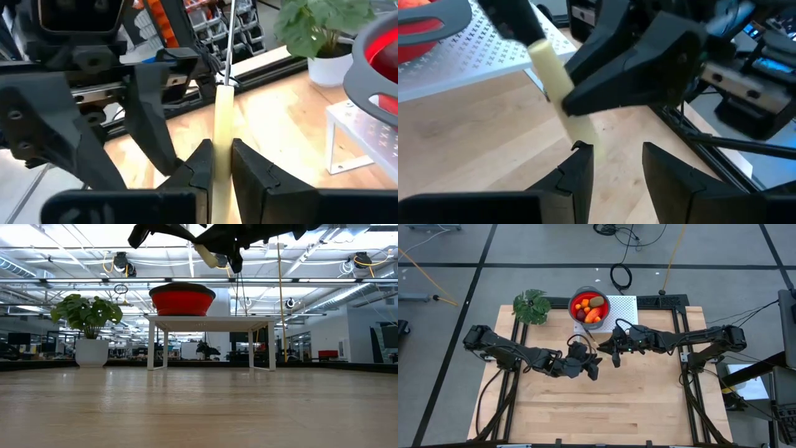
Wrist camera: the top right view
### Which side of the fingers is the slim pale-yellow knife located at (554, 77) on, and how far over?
left: 3.2 cm

